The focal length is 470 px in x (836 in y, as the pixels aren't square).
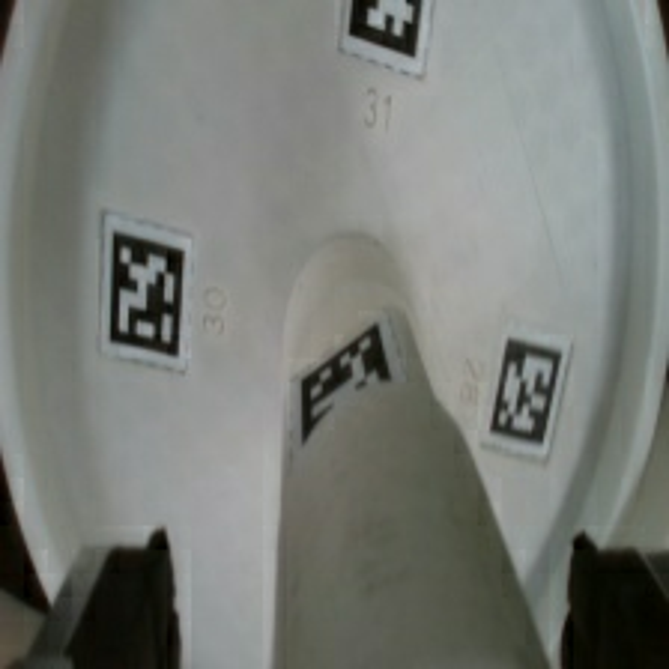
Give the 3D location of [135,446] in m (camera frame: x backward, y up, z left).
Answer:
(-0.153, -0.021, 0.066)

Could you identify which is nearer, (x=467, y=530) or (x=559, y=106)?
(x=467, y=530)

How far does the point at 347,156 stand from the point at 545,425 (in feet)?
0.29

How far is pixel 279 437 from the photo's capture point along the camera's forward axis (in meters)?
0.16

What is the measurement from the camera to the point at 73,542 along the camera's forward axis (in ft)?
0.50

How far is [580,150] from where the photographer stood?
0.15m

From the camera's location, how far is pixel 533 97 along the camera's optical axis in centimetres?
14.3

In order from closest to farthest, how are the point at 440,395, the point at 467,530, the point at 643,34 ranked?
the point at 467,530 < the point at 643,34 < the point at 440,395

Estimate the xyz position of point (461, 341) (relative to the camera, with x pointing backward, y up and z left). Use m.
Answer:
(-0.156, -0.002, -0.040)

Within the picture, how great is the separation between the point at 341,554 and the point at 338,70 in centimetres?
9.2

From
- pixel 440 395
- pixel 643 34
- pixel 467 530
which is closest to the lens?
pixel 467 530

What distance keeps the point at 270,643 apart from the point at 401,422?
11.3cm

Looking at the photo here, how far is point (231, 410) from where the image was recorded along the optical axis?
0.503 feet

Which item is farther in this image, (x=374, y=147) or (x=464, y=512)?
(x=374, y=147)

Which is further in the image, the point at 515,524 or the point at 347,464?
the point at 515,524

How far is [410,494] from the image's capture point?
6.9cm

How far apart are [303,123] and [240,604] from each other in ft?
0.32

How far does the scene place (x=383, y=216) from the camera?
5.74 inches

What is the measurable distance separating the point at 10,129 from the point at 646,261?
18.3 centimetres

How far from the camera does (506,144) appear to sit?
145 mm

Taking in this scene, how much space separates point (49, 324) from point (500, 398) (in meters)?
0.14

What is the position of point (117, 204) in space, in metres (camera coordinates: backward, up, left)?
(-0.138, 0.020, 0.064)

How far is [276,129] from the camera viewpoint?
13.8 cm
